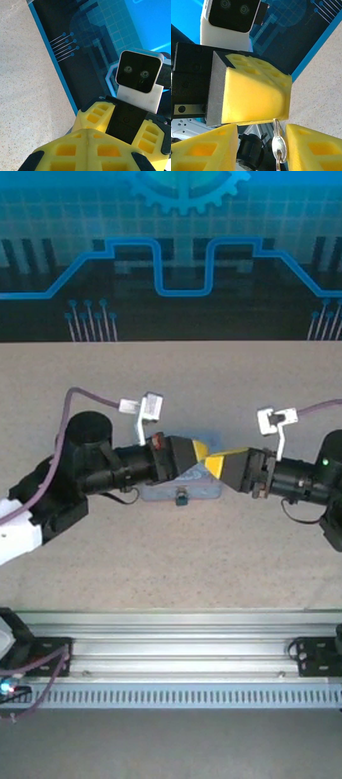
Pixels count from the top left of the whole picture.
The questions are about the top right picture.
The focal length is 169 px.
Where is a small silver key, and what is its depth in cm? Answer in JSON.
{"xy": [278, 147], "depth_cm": 9.1}
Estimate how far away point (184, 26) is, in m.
0.672
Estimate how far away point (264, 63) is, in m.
0.134
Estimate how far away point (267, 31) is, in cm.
74.3
